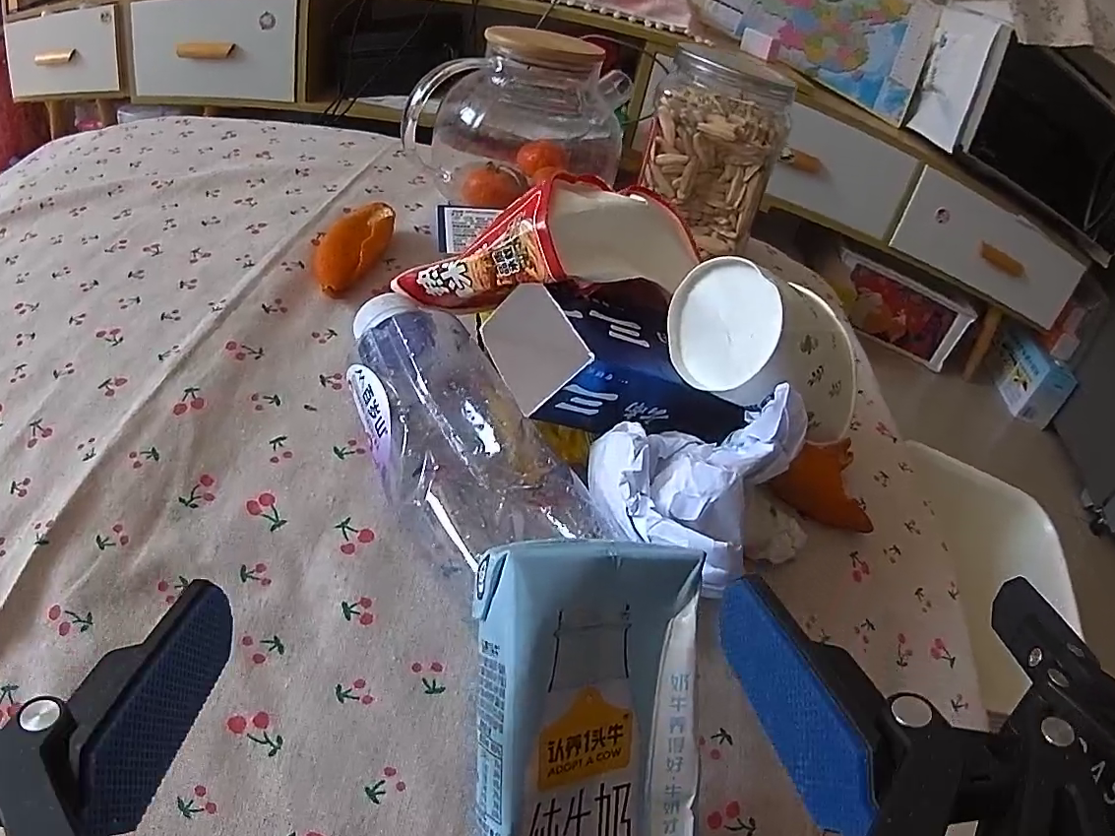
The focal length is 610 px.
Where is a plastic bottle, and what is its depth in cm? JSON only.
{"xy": [468, 475], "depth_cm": 20.2}
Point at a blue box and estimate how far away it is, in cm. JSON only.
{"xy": [584, 364], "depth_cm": 20.6}
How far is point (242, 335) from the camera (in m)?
0.283
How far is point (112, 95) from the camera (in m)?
0.920
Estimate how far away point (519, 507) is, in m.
0.198
